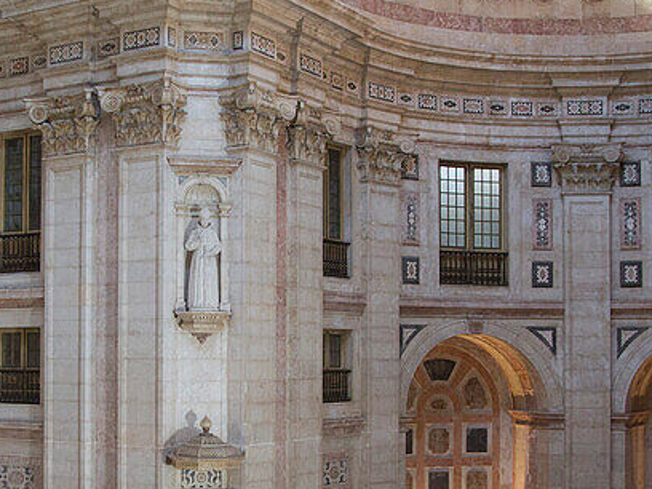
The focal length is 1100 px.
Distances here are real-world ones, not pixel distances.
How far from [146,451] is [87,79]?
6734 millimetres

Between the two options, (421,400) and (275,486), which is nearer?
(275,486)

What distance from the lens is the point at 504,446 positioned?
26573 millimetres

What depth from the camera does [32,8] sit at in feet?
66.0

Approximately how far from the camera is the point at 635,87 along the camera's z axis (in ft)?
83.9

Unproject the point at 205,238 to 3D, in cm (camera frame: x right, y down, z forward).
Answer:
(-208, -9, 1883)

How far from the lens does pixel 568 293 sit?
25.3 meters

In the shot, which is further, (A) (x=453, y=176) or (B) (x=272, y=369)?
(A) (x=453, y=176)

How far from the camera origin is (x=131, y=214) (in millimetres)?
19223

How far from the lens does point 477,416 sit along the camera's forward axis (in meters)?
26.8

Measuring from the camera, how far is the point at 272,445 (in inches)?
766

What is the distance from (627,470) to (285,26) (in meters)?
12.6

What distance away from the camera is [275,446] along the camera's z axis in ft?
64.3

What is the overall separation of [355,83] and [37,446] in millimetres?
9712

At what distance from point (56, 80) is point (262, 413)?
7128 mm

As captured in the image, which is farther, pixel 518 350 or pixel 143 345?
pixel 518 350

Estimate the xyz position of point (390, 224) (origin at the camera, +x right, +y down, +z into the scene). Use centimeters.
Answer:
(134, -40, 2366)

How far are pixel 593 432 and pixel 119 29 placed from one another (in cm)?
1360

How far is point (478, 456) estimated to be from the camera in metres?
26.7

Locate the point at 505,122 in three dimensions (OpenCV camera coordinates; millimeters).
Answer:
(3970, -2691, 25416)

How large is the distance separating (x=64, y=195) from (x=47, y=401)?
3.77 m
